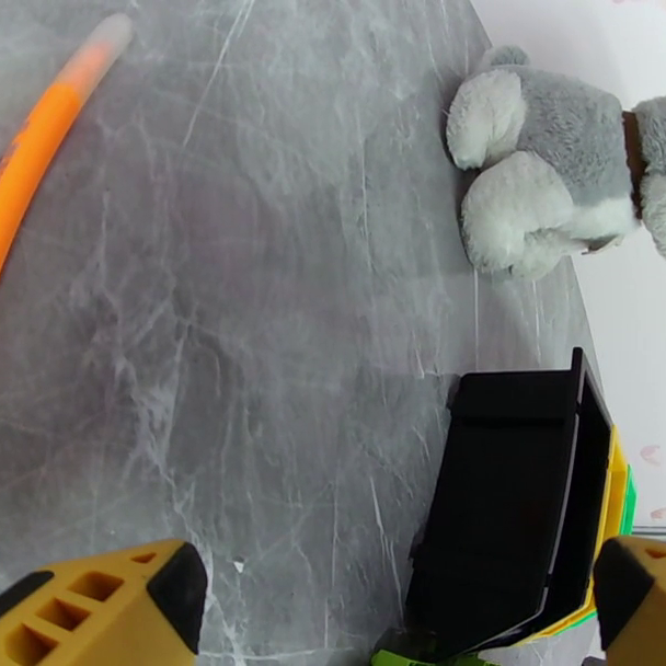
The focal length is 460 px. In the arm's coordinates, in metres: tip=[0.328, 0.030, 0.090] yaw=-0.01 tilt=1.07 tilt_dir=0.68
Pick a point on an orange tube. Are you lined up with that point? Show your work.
Orange tube: pixel (42, 128)
Going straight down, the gripper lands at: (204, 501)
Gap right in the picture ≈ -0.074 m
Gap up in the picture ≈ 0.106 m
Picture right, in the arm's axes = (cos(yaw), sin(yaw)) = (cos(-0.01), sin(-0.01)) = (1.000, -0.010)
Picture up, in the arm's axes = (-sin(yaw), cos(yaw)) = (0.010, 1.000)
Move = gap right × picture right + gap up × picture up = -0.074 × (1.000, -0.010) + 0.106 × (0.010, 1.000) = (-0.073, 0.107) m
Goal = tip + move = (0.328, 0.030) + (-0.073, 0.107) = (0.255, 0.137) m
Length of the move = √((-0.073)² + 0.107²) = 0.130 m
Lined up (within 0.02 m)? 0.130 ≥ 0.02, so no
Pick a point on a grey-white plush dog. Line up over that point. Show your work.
Grey-white plush dog: pixel (581, 170)
Going straight down, the gripper lands at: (204, 501)
Gap right in the picture ≈ 0.169 m
Gap up in the picture ≈ 0.167 m
Picture right, in the arm's axes = (cos(yaw), sin(yaw)) = (cos(-0.01), sin(-0.01)) = (1.000, -0.010)
Picture up, in the arm's axes = (-sin(yaw), cos(yaw)) = (0.010, 1.000)
Move = gap right × picture right + gap up × picture up = 0.169 × (1.000, -0.010) + 0.167 × (0.010, 1.000) = (0.171, 0.165) m
Goal = tip + move = (0.328, 0.030) + (0.171, 0.165) = (0.499, 0.195) m
Length of the move = √(0.171² + 0.165²) = 0.238 m
Lined up before moving (within 0.02 m)? 0.238 ≥ 0.02, so no
